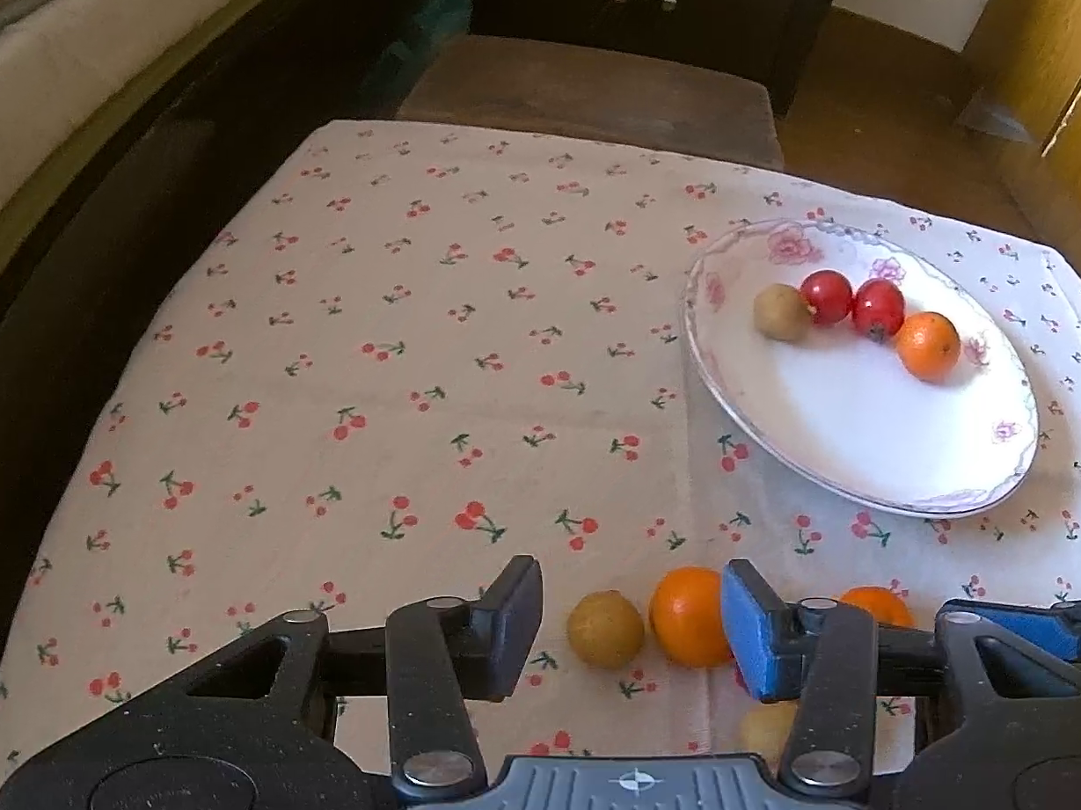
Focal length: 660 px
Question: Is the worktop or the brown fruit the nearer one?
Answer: The brown fruit.

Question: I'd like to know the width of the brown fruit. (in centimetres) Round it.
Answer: 3 centimetres.

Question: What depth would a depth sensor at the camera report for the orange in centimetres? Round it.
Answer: 21 centimetres.

